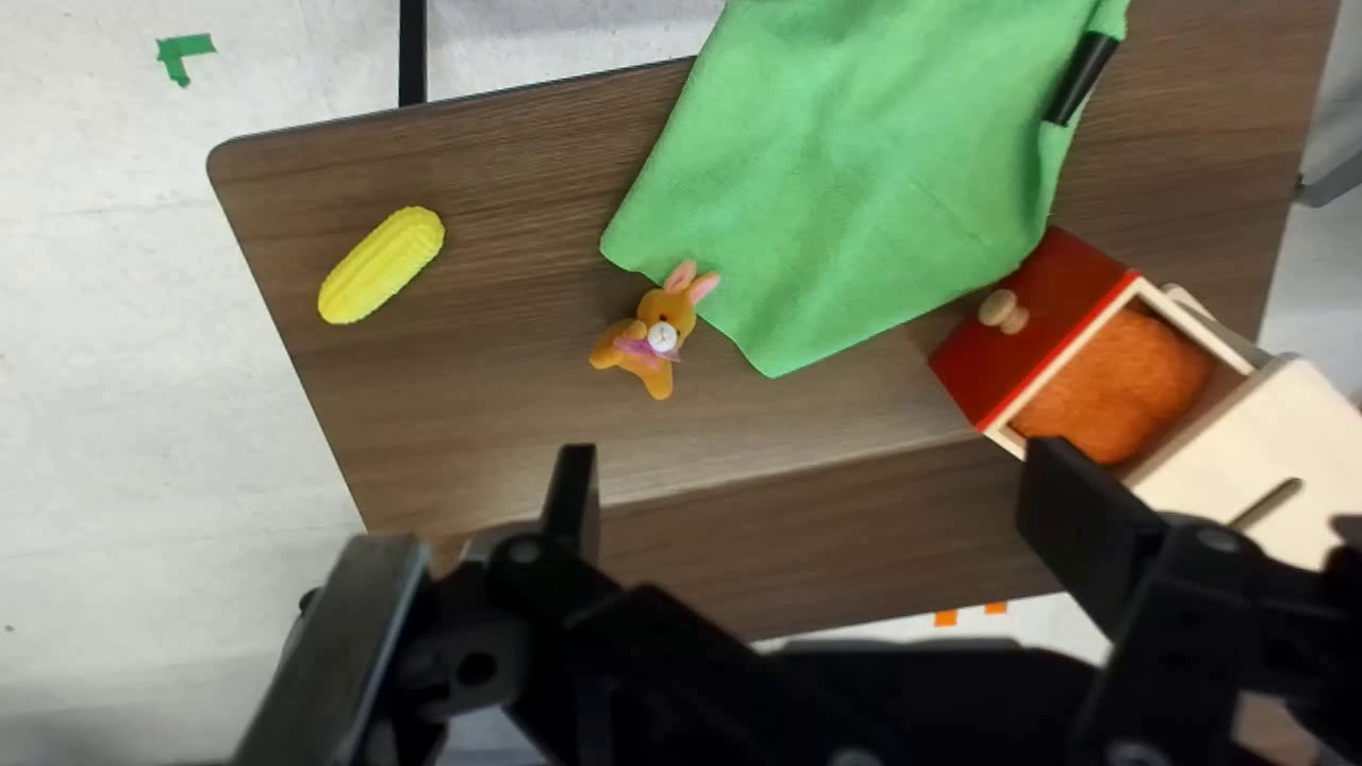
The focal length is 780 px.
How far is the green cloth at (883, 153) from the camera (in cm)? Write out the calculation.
True size ≈ 21.6 cm
Edges: (698, 55), (1041, 237)
Apparent size = √((1041 - 698)² + (237 - 55)²) = 388 px
Depth = focal length × true size / apparent size = 780 × 21.6 / 388 = 43.4 cm
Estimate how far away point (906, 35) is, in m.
0.409
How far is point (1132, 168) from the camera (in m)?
0.451
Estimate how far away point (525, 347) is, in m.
0.498
